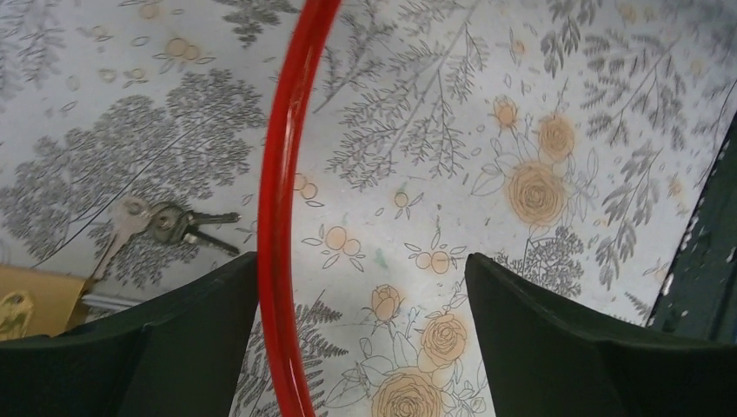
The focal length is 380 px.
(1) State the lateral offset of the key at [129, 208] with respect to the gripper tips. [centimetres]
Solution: 11.6 centimetres left or so.
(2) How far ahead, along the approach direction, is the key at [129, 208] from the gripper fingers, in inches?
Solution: 1.4 inches in the pointing direction.
